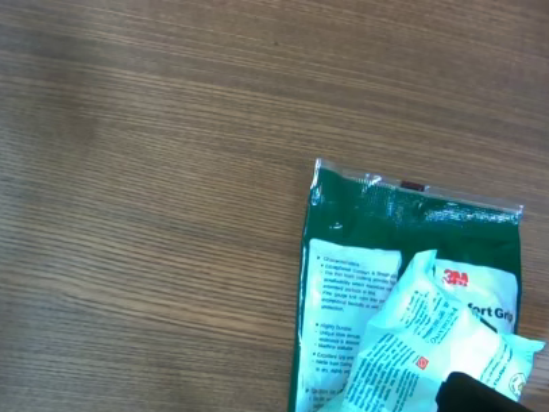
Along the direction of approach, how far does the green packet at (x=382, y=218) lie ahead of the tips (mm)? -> 160 mm
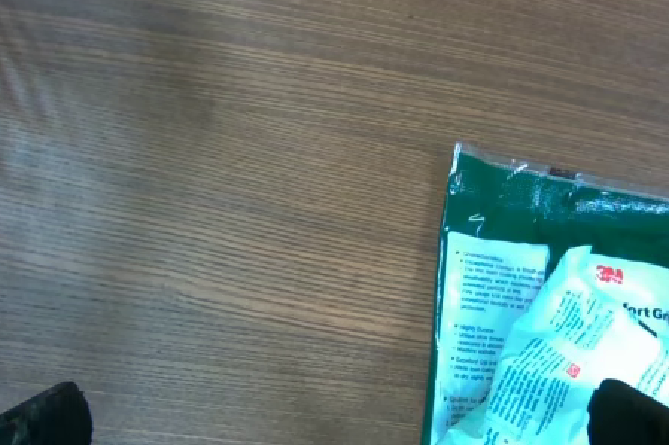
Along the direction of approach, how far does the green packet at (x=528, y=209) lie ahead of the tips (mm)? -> 160 mm
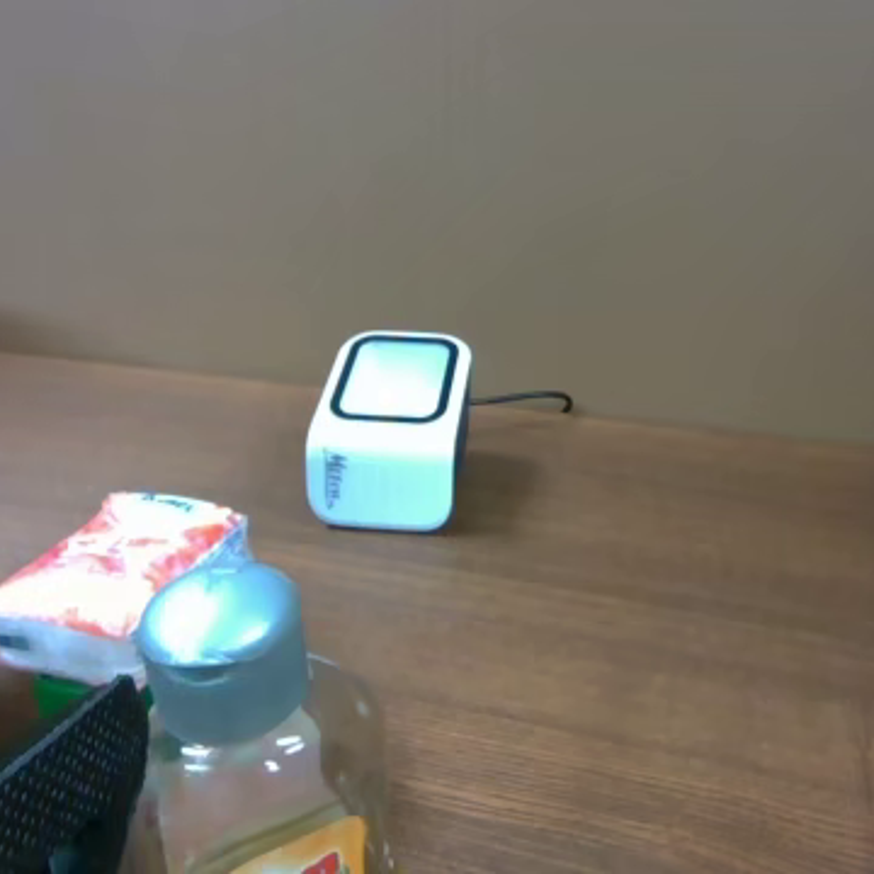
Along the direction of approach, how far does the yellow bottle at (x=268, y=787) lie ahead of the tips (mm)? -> 46 mm
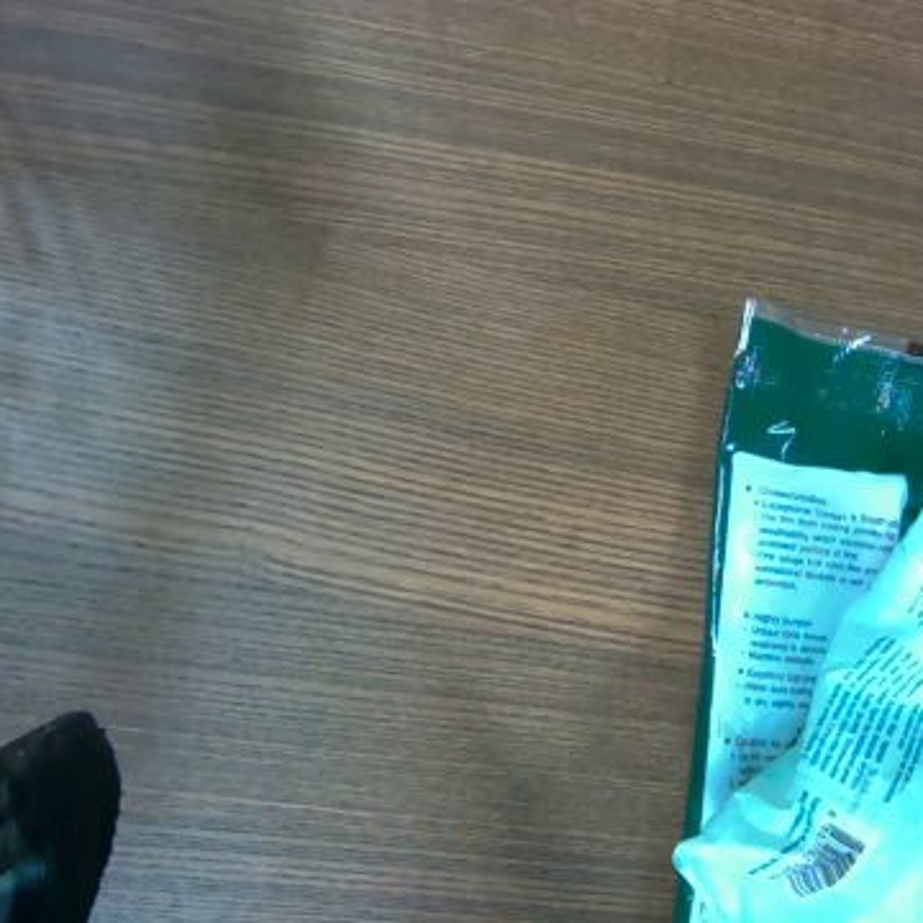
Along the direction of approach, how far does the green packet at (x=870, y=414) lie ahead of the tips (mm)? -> 160 mm
